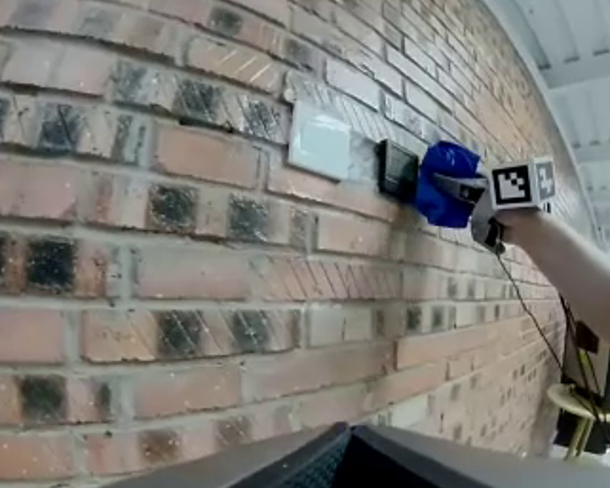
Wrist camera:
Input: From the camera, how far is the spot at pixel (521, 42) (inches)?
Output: Somewhere near 47.0 inches.
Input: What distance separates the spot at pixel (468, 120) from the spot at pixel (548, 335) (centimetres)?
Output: It's about 122.3 centimetres.
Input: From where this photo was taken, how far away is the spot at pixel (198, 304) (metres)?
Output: It's roughly 0.278 metres from the lens.
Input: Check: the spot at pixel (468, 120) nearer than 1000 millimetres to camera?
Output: Yes
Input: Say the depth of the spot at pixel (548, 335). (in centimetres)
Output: 111.0 centimetres or so.
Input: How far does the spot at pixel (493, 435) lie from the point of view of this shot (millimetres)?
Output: About 696 millimetres.
